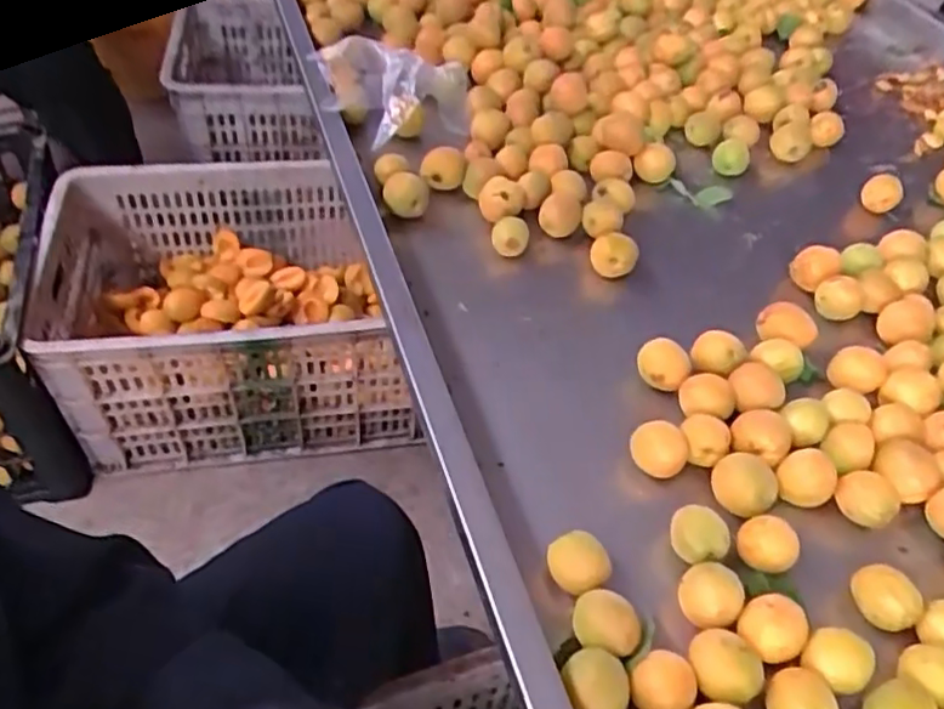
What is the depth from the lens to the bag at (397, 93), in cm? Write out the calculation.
Opposite edges: (321, 75), (467, 75)
True size across the view ≈ 18.6 cm
Size in pixels = 467 - 321 = 146 px
Focal length ≈ 730 px
Distance from the camera = focal length · true size / size in pixels = 730 · 18.6 / 146 = 93.0 cm
